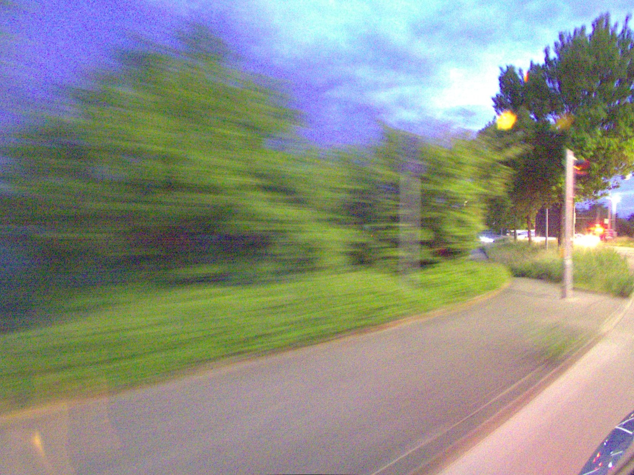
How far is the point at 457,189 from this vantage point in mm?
7934

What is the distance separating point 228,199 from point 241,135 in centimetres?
76

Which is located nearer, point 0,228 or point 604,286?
point 0,228

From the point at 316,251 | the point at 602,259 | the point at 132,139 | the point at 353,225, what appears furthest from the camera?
the point at 602,259

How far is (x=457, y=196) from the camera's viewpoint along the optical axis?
8.52 m

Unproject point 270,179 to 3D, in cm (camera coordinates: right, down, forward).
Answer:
(-66, -79, 558)

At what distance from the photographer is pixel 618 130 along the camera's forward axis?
15.6 metres

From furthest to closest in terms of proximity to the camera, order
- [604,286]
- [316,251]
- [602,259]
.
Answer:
[602,259] > [604,286] > [316,251]

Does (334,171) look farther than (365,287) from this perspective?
Yes

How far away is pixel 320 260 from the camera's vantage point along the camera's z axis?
20.2ft

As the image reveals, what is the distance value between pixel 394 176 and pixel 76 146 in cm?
507

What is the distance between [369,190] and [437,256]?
266 centimetres

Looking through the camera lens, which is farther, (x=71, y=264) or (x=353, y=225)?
(x=353, y=225)

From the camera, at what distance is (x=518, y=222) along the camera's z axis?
161 feet

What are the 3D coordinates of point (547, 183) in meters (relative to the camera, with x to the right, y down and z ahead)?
(11.07, -2.48, 19.00)

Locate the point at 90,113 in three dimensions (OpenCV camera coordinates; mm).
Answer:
(-2504, -1318, 4305)

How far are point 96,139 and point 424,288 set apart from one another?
5765 mm

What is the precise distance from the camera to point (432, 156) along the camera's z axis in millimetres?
7493

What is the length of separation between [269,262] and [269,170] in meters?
1.21

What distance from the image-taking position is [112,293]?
4.48m

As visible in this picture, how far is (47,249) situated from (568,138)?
679 inches

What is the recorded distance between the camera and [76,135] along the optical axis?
13.6ft

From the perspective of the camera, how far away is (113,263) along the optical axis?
5.97m
